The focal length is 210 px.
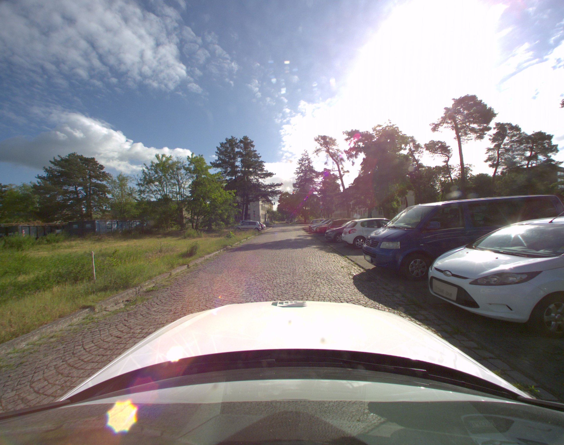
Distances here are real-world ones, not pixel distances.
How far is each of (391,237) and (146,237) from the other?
21.7m

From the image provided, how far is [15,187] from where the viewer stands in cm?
5461

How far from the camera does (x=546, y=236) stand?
415 centimetres

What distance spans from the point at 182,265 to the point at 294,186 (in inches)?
2544

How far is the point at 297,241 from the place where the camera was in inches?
567

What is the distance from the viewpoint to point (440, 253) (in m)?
4.10

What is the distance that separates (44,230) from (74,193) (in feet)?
119

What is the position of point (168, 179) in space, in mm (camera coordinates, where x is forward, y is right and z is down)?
(25236, -14036, -4906)

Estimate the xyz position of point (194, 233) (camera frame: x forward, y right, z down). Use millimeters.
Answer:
(19105, -8297, 1136)

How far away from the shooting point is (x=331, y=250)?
10.6m

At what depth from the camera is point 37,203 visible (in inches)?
1831

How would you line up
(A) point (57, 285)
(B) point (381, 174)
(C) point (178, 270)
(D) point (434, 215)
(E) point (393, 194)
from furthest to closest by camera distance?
(E) point (393, 194)
(B) point (381, 174)
(C) point (178, 270)
(D) point (434, 215)
(A) point (57, 285)

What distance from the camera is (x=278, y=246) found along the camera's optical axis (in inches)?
468

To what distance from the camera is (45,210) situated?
43133mm

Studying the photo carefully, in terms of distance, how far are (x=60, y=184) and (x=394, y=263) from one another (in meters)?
68.1

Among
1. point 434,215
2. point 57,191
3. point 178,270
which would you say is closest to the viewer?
point 434,215

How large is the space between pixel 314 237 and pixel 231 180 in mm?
32471

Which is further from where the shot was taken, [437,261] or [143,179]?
[143,179]

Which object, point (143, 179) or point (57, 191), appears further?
point (57, 191)

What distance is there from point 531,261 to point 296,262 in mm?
5481

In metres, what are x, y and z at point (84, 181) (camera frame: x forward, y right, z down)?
(48.50, -46.39, -9.00)

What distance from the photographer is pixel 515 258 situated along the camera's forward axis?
3055 mm

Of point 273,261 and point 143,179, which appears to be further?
point 143,179
